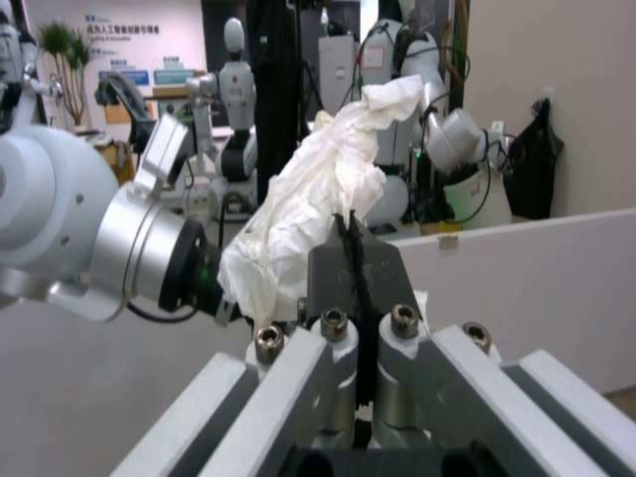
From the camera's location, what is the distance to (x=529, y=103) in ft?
4.786

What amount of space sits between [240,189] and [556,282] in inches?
75.50

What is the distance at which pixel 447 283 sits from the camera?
0.701m

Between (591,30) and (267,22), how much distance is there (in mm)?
1354

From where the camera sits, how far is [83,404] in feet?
1.887

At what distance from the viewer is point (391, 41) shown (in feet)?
3.487

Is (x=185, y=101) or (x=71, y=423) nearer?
(x=71, y=423)

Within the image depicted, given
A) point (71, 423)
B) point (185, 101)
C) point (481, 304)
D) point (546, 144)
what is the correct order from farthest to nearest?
1. point (185, 101)
2. point (546, 144)
3. point (481, 304)
4. point (71, 423)

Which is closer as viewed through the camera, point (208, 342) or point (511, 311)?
point (208, 342)

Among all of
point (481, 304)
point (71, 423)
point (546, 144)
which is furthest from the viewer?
point (546, 144)

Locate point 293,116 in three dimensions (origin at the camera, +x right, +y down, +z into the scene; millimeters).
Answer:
(-148, -526, 1838)

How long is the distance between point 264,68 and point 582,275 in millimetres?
1503

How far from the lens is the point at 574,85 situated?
1248mm

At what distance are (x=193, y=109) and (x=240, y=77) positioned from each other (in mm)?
382

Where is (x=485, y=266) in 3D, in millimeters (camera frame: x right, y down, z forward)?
(369, 46, 714)

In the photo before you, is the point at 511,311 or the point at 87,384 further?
the point at 511,311

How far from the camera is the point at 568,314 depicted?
2.629 ft

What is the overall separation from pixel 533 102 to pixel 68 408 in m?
1.787

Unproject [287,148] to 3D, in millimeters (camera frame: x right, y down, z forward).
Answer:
(-185, -396, 1869)

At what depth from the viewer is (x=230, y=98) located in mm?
2369

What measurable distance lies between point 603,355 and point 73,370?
1.237 m

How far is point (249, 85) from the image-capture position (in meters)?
2.376

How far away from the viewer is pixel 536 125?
137.0cm
